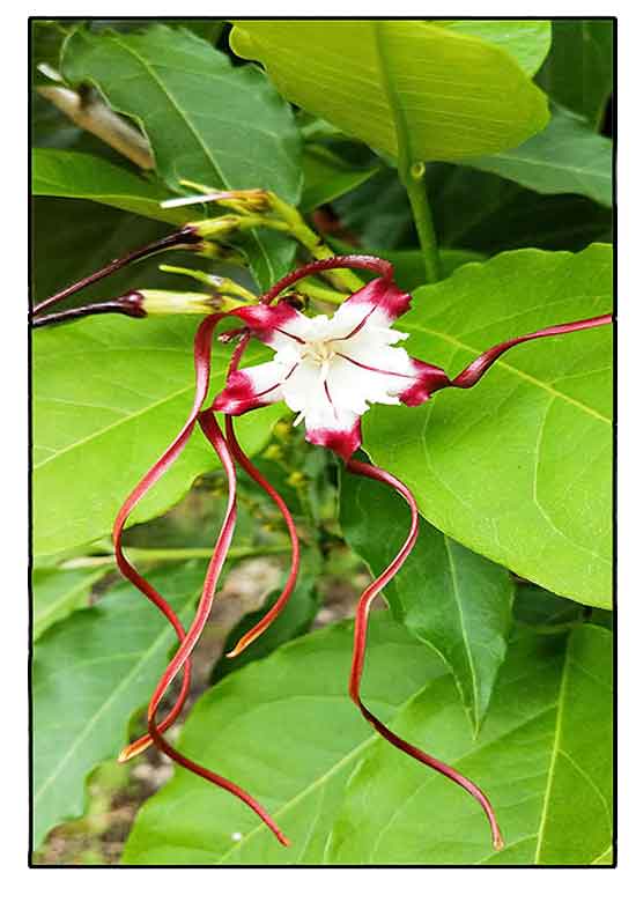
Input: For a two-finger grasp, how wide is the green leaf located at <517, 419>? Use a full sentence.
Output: The breadth of the green leaf located at <517, 419> is about 2.8 in.
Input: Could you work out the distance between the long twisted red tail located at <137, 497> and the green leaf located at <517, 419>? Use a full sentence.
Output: distance from the long twisted red tail located at <137, 497> to the green leaf located at <517, 419> is roughly 3.4 in
